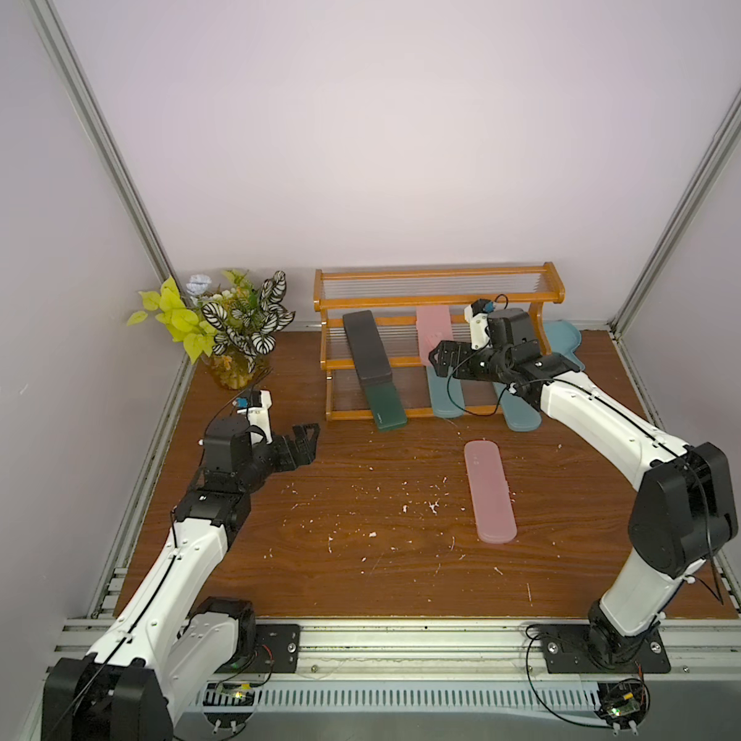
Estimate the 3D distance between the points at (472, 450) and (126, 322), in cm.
77.6
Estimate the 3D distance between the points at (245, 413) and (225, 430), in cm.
9.1
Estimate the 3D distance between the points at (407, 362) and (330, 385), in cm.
21.3
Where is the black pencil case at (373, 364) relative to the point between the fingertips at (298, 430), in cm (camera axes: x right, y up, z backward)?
13.8, 12.3, -10.5
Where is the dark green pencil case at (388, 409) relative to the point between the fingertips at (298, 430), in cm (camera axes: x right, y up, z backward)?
17.1, 1.9, -19.3
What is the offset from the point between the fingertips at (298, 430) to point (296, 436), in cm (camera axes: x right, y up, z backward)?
1.2, 0.2, 9.0
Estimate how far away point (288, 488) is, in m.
0.941
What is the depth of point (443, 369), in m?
0.805
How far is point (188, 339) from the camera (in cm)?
90.3
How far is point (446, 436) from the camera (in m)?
1.023
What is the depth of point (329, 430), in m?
1.033
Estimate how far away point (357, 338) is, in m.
0.972
